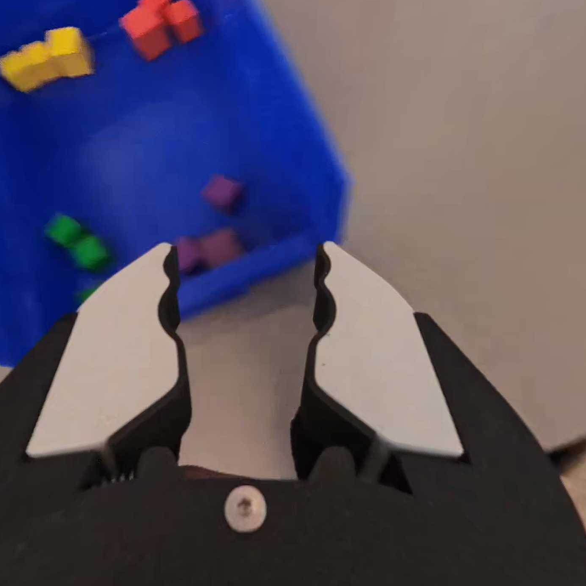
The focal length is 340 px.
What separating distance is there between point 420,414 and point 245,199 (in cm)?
22.2

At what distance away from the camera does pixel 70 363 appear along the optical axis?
0.234 ft

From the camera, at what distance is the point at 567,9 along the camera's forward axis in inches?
11.13

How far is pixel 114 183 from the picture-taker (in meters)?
0.264

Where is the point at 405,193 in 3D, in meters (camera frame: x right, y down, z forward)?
(0.082, -0.076, 0.263)

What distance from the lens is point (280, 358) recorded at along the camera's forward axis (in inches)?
9.80

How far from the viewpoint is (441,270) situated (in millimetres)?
256

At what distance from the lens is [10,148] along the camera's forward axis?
9.59 inches

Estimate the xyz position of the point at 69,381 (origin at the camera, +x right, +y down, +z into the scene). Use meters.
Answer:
(-0.047, 0.018, 0.068)

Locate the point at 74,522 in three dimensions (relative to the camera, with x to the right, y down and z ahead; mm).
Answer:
(-31, 32, 46)

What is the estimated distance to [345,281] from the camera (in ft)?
0.346

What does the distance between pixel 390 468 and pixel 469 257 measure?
0.736ft

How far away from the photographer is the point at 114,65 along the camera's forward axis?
27.9 cm

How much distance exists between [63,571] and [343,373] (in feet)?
0.183

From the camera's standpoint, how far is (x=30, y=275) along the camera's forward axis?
0.215m

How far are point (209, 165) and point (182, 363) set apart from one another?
0.229m

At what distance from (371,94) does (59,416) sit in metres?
0.301
